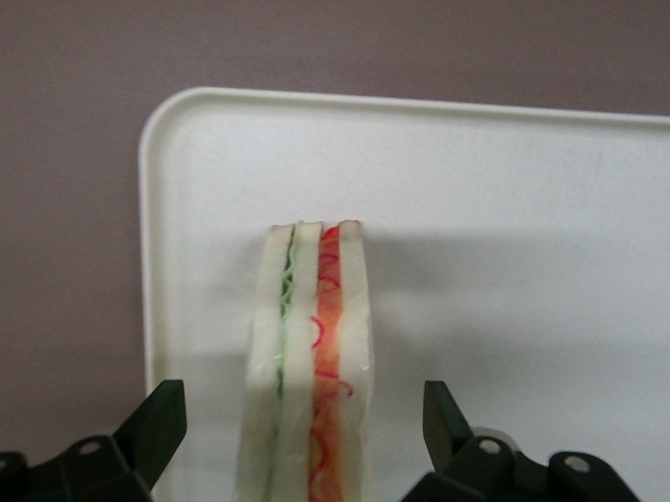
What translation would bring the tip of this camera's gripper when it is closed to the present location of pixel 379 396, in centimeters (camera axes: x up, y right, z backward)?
(-2.6, 3.5, -6.3)

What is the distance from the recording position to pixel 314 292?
0.530 feet

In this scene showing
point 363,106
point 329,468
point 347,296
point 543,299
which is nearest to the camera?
point 329,468

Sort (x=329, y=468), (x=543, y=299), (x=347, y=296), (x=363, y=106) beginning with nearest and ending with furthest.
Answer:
(x=329, y=468) → (x=347, y=296) → (x=363, y=106) → (x=543, y=299)

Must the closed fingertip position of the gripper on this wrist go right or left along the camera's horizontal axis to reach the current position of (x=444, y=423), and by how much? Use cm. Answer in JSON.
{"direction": "right", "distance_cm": 4.3}

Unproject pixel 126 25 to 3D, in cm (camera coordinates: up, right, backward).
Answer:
(11.0, -10.1, -19.2)

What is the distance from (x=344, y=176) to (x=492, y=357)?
0.128 metres

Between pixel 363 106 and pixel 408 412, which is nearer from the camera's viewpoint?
pixel 363 106

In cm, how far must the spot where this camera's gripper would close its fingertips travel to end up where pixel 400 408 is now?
8.6

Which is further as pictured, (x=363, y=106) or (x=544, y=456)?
(x=544, y=456)

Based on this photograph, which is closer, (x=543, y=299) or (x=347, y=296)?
(x=347, y=296)

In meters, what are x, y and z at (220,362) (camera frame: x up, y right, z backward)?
(-0.057, -0.063, -0.219)

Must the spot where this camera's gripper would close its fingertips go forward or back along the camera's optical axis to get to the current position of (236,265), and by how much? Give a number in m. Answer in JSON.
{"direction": "forward", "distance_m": 0.046}

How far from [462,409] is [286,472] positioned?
13.2 centimetres

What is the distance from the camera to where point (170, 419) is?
136 millimetres

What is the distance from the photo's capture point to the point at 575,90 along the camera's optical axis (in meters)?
0.202

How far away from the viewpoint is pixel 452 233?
211mm

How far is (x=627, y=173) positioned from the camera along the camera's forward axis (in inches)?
8.23

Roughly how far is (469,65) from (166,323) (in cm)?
20.3

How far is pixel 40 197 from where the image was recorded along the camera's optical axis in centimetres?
20.5

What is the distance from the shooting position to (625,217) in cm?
21.3

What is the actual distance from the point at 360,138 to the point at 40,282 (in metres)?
0.183

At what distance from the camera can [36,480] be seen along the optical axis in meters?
0.100

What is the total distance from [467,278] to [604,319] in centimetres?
8.2

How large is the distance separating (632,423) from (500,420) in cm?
7.8

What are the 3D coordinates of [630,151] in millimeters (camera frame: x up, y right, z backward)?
(54, 150, -207)

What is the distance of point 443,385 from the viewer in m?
0.140
